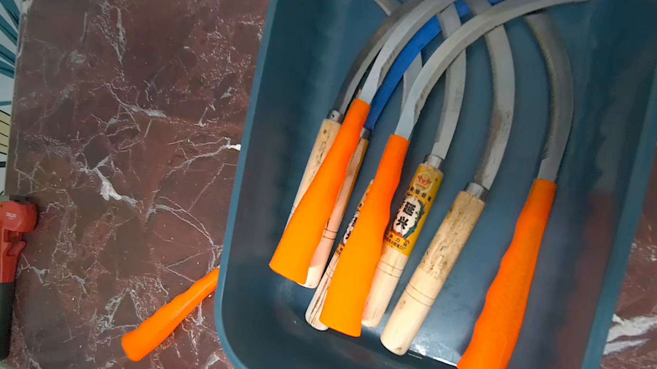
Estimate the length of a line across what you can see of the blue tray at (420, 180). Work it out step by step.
Real span ≈ 25.0 cm
Opposite edges: (243, 142), (635, 227)
Apparent span = sqrt((635 - 243)^2 + (227 - 142)^2) = 401 px
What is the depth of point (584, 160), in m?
0.223
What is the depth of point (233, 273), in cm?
25.6
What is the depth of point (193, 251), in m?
0.354
